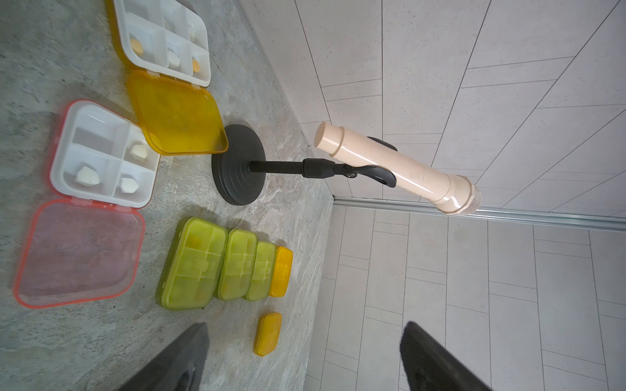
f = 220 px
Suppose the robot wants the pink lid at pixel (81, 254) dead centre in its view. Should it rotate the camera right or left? left
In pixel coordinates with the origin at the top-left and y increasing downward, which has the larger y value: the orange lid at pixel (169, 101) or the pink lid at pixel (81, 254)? the pink lid
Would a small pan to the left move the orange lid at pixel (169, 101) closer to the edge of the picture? no
